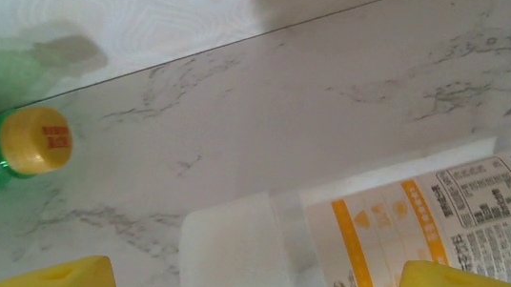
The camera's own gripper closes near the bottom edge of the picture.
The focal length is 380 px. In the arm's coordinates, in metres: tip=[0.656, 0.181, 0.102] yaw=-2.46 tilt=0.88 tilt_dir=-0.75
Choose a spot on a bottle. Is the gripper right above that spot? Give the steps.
Bottle: pixel (290, 273)
Spot straight below the gripper: (270, 283)
Error right in the picture ≈ 0.006 m
Error up in the picture ≈ 0.003 m
Picture right, in the arm's axes = (cos(yaw), sin(yaw)) = (cos(-2.46), sin(-2.46)) = (-0.777, -0.630)
Picture up, in the arm's axes = (-sin(yaw), cos(yaw)) = (0.630, -0.777)
Move = error right × picture right + error up × picture up = 0.006 × (-0.777, -0.630) + 0.003 × (0.630, -0.777) = (-0.003, -0.006) m
Goal = tip + move = (0.656, 0.181) + (-0.003, -0.006) = (0.653, 0.175) m
Distance to move = √((-0.003)² + (-0.006)²) = 0.007 m
Lined up (within 0.02 m)? 0.007 < 0.02, so yes
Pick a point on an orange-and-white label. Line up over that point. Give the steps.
Orange-and-white label: pixel (472, 216)
Spot straight below the gripper: (270, 283)
Error right in the picture ≈ 0.059 m
Error up in the picture ≈ 0.018 m
Picture right, in the arm's axes = (cos(yaw), sin(yaw)) = (cos(-2.46), sin(-2.46)) = (-0.777, -0.630)
Picture up, in the arm's axes = (-sin(yaw), cos(yaw)) = (0.630, -0.777)
Move = error right × picture right + error up × picture up = 0.059 × (-0.777, -0.630) + 0.018 × (0.630, -0.777) = (-0.035, -0.051) m
Goal = tip + move = (0.656, 0.181) + (-0.035, -0.051) = (0.621, 0.130) m
Distance to move = √((-0.035)² + (-0.051)²) = 0.062 m
Lined up already (within 0.02 m)? 0.062 ≥ 0.02, so no
